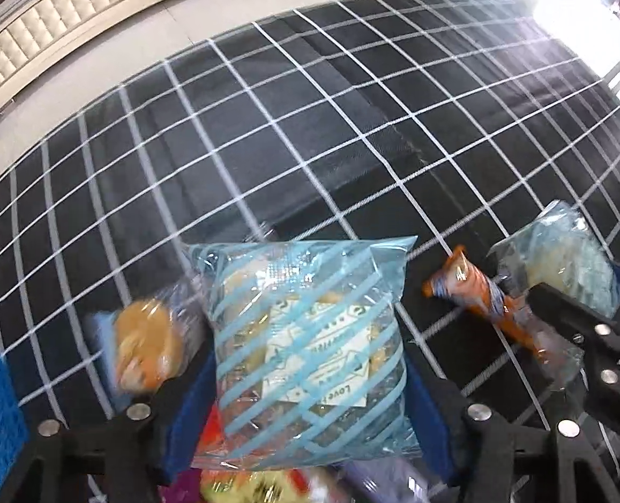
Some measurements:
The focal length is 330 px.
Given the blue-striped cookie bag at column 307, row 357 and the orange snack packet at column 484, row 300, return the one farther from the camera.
The orange snack packet

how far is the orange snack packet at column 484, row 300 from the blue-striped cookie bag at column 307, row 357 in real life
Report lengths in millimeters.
132 mm

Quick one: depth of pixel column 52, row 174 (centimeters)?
21.9 cm

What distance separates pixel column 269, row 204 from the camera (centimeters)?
20.6 cm

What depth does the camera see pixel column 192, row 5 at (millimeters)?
985 mm

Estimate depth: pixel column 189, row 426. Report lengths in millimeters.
72 mm

